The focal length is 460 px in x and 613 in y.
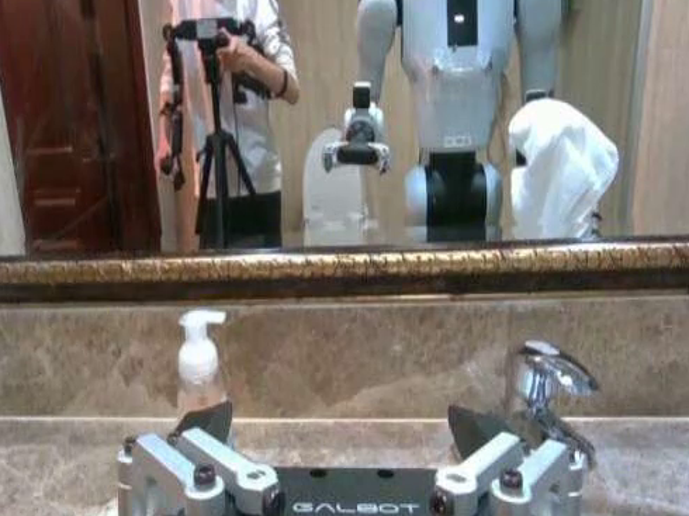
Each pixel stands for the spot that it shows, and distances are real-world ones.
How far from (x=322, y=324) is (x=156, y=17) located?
5.595 feet

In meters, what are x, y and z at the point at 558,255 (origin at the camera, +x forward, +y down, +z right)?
(0.546, -0.003, 0.247)

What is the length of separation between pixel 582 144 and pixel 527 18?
12.61 inches

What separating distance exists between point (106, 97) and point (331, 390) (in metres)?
1.715

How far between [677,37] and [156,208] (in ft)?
7.102

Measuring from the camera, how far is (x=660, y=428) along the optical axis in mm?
582

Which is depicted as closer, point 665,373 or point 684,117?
point 665,373

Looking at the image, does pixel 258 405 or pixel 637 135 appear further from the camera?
pixel 637 135

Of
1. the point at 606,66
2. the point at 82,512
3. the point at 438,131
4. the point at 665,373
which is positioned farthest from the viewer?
the point at 606,66

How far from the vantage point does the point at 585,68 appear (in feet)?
7.793

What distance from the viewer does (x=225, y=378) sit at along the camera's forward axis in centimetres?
61.0

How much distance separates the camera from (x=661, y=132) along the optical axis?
188.7cm

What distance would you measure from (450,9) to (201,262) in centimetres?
48.6

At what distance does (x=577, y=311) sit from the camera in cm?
58.0

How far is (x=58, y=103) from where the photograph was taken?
1.854 m

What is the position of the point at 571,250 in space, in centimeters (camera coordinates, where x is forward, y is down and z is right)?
(54.4, -0.6, 26.1)

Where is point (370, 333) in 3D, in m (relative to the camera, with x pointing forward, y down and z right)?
(0.593, 0.073, 0.032)

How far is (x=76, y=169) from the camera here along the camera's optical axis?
191.4cm

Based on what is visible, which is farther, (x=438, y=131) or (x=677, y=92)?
(x=677, y=92)

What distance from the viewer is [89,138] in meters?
1.892

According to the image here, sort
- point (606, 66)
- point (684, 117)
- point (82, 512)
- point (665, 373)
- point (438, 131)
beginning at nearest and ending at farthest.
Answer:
point (82, 512), point (665, 373), point (438, 131), point (684, 117), point (606, 66)

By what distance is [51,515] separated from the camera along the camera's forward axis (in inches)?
18.67

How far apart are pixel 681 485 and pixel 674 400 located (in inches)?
4.71
